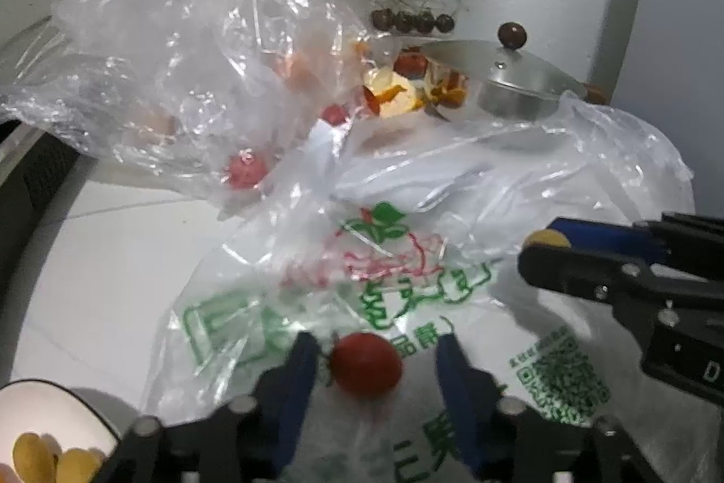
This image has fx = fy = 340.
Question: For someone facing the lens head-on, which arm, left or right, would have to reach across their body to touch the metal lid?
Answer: right

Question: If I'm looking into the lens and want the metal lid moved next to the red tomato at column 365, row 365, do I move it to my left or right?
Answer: right

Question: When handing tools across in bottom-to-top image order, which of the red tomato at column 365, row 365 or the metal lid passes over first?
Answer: the red tomato

